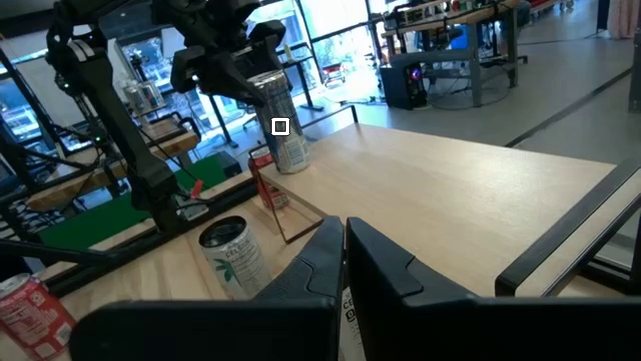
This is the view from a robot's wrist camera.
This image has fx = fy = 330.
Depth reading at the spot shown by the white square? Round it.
Roughly 17 in.
